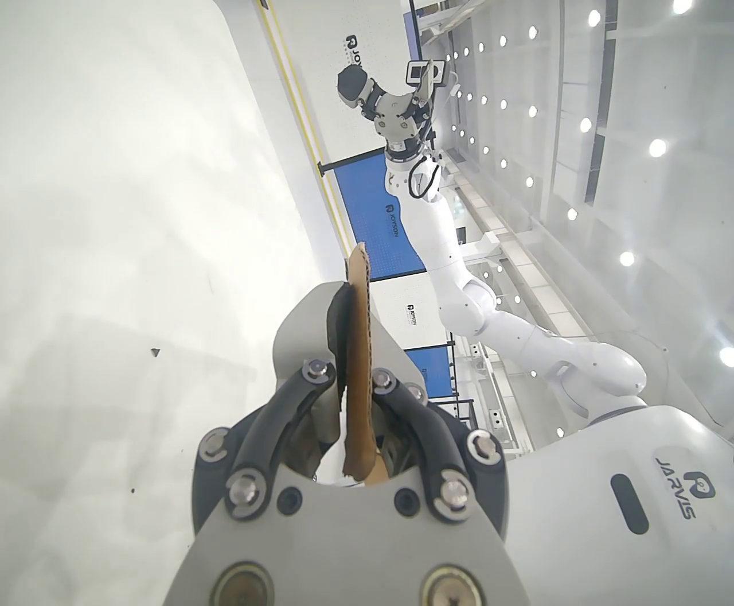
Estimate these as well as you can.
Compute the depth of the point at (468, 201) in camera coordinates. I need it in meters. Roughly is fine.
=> about 7.0 m
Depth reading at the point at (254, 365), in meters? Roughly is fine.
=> about 0.4 m
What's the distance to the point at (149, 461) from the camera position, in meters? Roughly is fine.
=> about 0.2 m
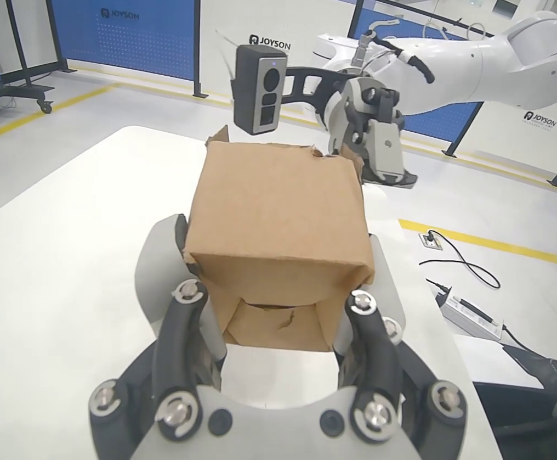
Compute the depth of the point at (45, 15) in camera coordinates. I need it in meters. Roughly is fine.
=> about 2.4 m
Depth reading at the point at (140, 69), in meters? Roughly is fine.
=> about 2.8 m
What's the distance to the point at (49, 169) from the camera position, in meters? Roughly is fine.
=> about 1.4 m
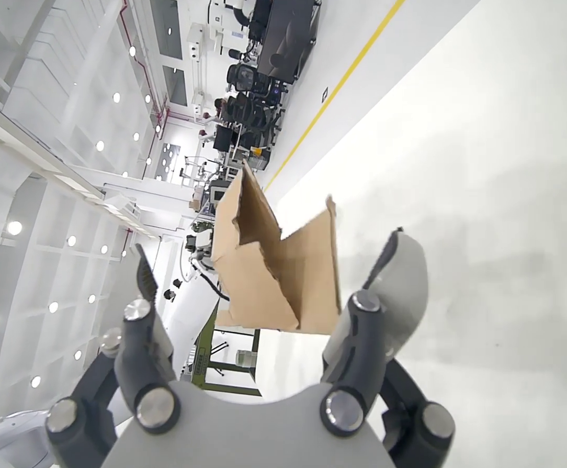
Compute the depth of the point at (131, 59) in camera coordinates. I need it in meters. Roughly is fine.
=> about 5.5 m
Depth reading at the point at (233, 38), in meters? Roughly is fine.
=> about 3.1 m
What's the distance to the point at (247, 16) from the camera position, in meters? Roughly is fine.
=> about 2.6 m
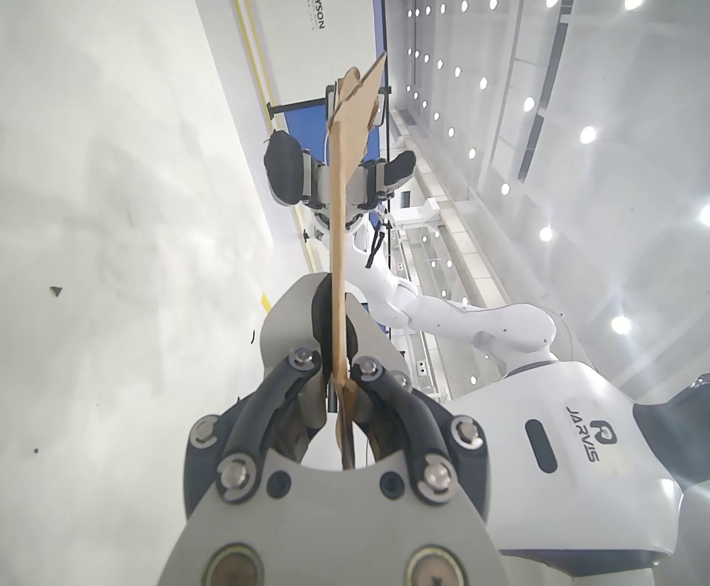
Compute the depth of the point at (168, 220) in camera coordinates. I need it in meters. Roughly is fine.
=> about 0.3 m
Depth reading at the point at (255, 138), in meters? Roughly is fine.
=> about 2.2 m
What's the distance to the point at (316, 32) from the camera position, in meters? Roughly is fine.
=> about 2.1 m
